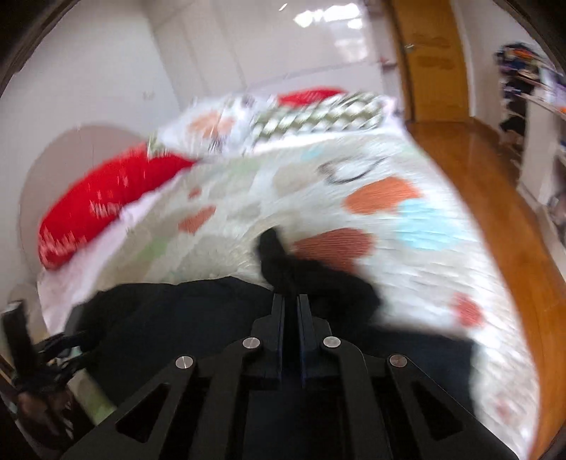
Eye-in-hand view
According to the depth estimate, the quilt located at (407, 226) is 22.9 cm from the camera.
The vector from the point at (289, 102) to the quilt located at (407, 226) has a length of 89.2 cm.
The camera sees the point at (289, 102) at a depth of 84.6 cm.
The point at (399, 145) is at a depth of 39.6 cm.
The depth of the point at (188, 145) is 64.1 cm.
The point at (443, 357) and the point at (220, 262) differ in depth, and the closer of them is the point at (443, 357).
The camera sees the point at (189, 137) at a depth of 63.1 cm.
